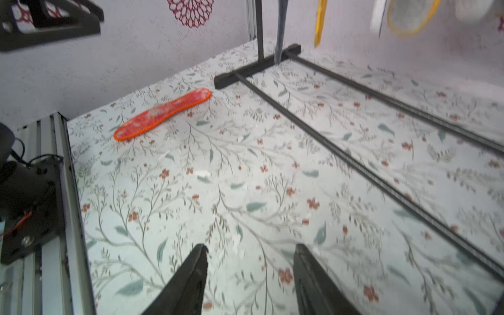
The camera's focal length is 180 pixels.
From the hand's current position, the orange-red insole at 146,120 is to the left.
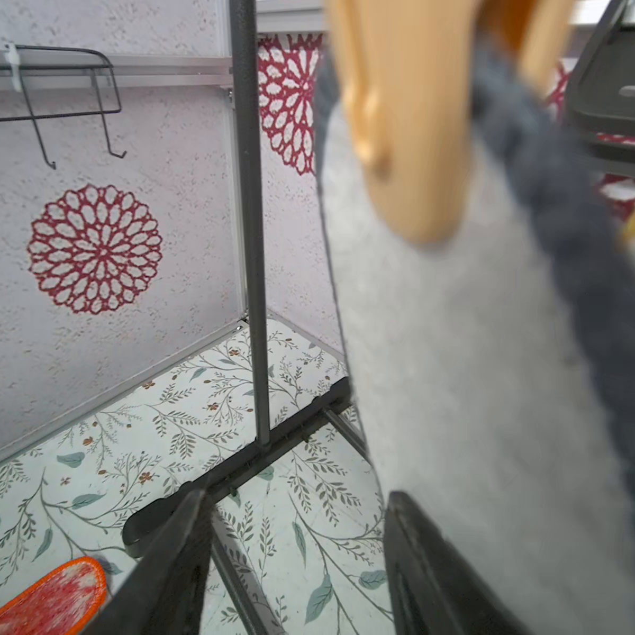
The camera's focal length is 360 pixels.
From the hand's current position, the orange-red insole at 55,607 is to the left.
